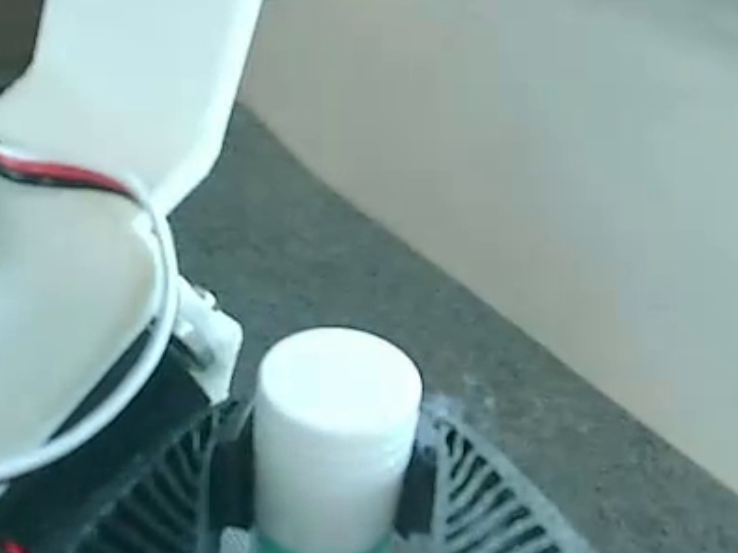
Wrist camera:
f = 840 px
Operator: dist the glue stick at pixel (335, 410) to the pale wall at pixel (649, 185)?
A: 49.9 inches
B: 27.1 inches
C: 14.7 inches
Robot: C
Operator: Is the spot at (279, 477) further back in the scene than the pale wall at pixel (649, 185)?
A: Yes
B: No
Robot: B
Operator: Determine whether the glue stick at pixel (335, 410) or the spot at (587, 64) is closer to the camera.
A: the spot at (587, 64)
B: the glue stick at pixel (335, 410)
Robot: B
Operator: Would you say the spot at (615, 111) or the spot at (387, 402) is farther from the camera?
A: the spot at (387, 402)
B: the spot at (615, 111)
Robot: B
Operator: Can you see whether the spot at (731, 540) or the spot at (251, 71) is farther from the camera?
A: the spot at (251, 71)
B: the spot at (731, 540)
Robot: A
